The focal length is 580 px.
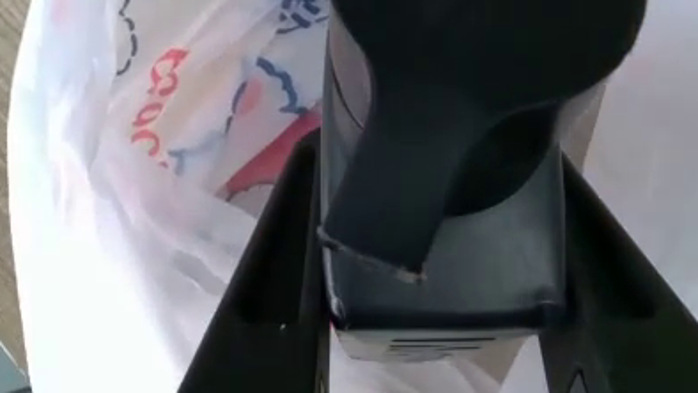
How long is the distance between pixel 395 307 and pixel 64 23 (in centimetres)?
13.6

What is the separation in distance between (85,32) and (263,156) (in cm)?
7.5

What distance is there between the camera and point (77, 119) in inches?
6.49

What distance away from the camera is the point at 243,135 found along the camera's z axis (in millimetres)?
219

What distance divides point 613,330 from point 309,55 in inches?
6.71

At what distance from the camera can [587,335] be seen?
0.080 metres

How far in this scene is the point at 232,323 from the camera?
0.083 meters

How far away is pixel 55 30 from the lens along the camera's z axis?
16.2 centimetres

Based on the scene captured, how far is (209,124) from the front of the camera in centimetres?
21.7

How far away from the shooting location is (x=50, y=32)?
0.528 feet

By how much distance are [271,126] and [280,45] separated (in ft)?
0.106

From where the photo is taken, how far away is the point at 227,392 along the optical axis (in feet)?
0.245

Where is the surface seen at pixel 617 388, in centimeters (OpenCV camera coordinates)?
(3.4, 2.4, 7.2)

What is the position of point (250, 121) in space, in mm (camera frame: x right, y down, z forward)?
(-37, -29, 220)
